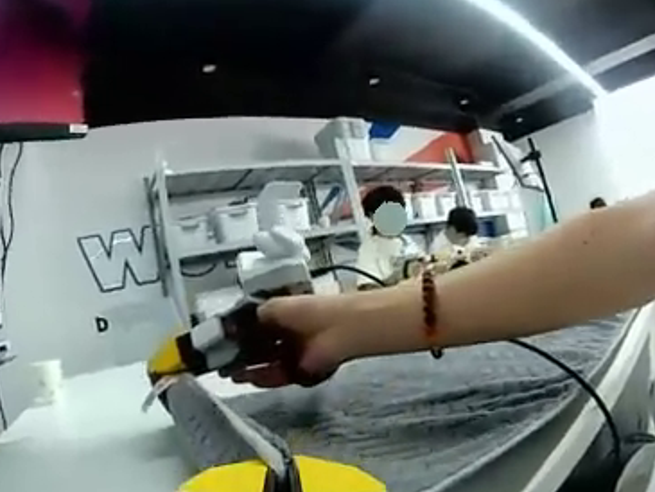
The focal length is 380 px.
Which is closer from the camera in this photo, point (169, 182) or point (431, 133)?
point (169, 182)

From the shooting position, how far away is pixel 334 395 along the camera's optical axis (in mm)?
377

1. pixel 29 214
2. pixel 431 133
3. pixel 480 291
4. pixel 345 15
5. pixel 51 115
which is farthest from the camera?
pixel 431 133

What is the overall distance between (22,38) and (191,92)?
108.98 inches

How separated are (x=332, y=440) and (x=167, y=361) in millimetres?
183

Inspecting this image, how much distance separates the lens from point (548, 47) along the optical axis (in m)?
2.894

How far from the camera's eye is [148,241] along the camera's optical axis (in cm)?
275.3

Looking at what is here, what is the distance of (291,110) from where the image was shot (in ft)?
12.022

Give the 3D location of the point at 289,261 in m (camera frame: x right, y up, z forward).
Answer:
(-0.036, -0.014, 0.362)

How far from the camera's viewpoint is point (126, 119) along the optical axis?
9.257ft

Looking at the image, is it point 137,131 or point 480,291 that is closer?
point 480,291

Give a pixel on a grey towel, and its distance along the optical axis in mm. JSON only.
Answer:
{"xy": [469, 397], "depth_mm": 281}

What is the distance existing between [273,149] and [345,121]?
77.1 centimetres

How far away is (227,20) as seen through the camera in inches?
91.49

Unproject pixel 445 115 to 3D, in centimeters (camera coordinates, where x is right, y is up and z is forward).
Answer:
(159.2, 173.2, 466.7)

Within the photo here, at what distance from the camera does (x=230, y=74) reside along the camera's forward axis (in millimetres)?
2883

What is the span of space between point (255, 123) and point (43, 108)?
10.795ft

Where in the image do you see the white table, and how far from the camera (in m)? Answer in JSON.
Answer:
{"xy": [40, 489], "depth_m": 0.195}

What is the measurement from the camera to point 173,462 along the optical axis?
256 millimetres
